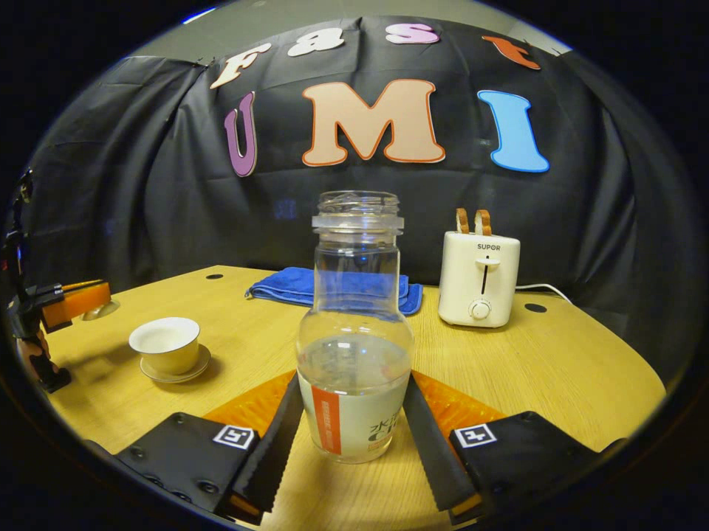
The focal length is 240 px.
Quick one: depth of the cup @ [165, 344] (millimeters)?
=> 186
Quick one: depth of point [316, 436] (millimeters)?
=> 105
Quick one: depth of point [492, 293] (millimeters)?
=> 317
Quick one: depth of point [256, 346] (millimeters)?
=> 284
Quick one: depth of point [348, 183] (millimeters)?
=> 583
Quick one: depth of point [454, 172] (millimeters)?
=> 502
